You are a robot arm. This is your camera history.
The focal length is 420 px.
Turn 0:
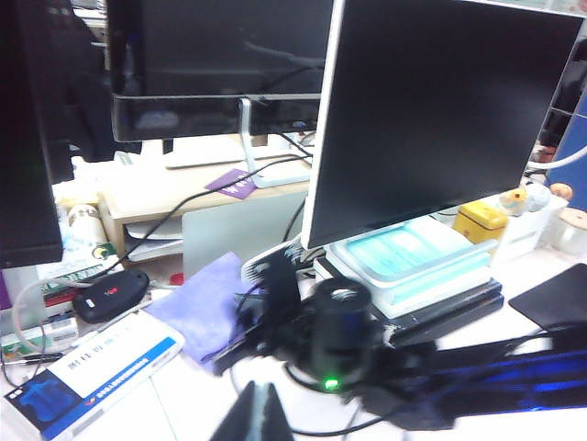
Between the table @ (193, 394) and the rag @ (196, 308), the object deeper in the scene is the rag.
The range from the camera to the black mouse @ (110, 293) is sixty-four centimetres.
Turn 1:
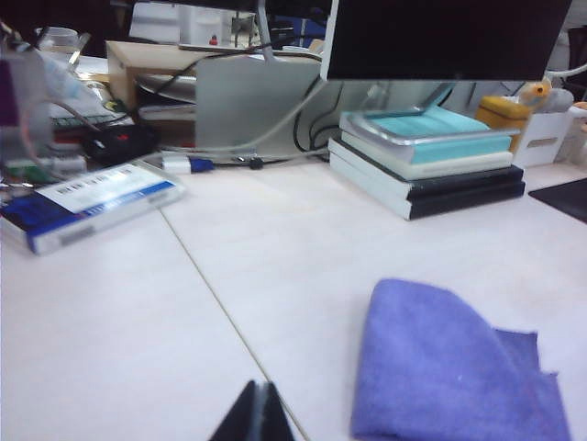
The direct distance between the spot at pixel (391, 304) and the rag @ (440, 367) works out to seven centimetres.
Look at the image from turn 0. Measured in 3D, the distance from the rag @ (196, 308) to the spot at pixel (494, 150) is fifty-six centimetres.
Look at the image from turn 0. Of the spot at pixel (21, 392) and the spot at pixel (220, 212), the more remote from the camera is the spot at pixel (220, 212).
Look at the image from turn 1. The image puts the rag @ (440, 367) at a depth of thirty-five centimetres.
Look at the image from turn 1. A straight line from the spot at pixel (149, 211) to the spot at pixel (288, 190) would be twenty-one centimetres long.
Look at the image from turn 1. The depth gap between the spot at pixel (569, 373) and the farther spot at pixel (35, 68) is twelve centimetres.
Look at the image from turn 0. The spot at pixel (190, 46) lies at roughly seventy-one centimetres from the camera.
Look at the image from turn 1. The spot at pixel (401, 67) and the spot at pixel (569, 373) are forty-three centimetres apart.
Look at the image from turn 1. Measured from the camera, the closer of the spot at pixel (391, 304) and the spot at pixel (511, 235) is the spot at pixel (391, 304).
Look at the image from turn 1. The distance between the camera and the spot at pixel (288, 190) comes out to sixty-six centimetres.
